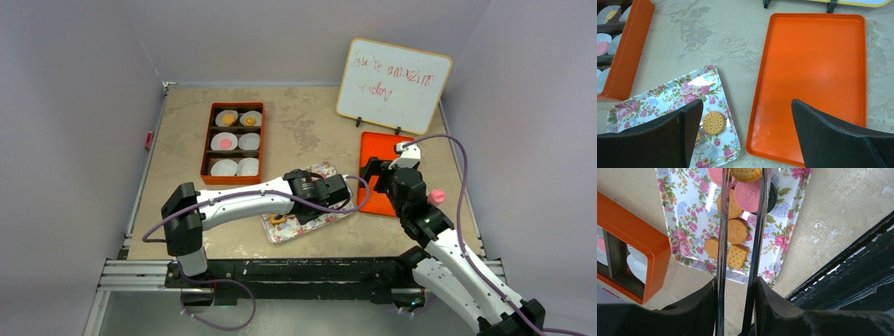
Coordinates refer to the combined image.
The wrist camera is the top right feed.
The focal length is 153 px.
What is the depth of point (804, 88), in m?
0.308
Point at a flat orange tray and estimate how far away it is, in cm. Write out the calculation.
Pixel: (814, 70)
Opposite edges: (757, 79), (866, 97)
Span in pixels = √((866 − 757)² + (97 − 79)²) = 110 px
Real span ≈ 20.6 cm
Depth = focal length × real span / span in pixels = 153 × 20.6 / 110 = 28.7 cm
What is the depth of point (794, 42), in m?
0.342
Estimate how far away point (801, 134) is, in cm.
12.4
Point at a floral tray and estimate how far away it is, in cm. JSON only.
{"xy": [667, 94], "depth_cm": 36.6}
